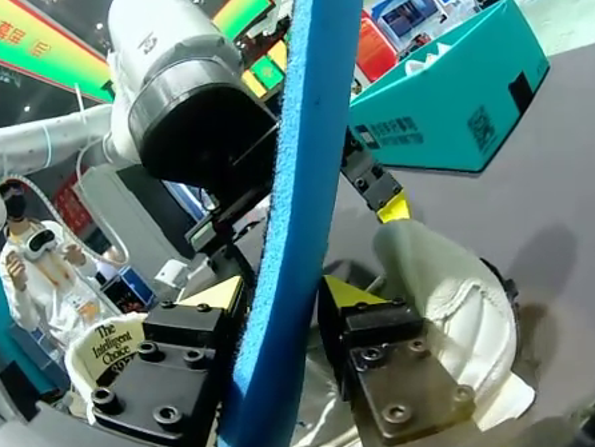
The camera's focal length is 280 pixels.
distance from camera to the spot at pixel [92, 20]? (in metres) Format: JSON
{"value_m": 3.646}
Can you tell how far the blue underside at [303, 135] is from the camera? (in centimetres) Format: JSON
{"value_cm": 7.2}
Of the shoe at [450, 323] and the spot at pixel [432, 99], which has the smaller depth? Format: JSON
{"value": "shoe at [450, 323]"}
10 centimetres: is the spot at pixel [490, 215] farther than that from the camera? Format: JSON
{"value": true}
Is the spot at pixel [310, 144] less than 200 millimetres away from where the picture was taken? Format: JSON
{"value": true}
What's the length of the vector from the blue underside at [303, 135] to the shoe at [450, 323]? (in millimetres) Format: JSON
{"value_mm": 84}
